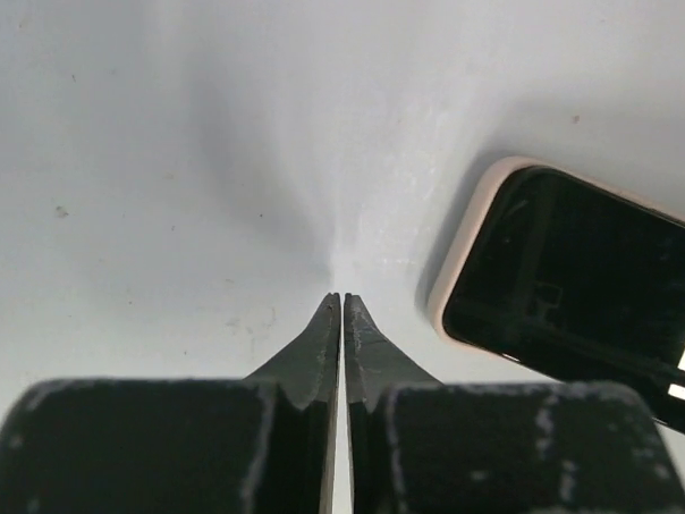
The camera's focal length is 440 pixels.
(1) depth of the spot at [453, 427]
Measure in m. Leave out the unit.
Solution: 0.032
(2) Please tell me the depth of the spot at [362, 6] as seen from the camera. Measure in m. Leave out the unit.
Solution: 0.134
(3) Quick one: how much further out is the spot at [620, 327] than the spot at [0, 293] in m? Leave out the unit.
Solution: 0.029
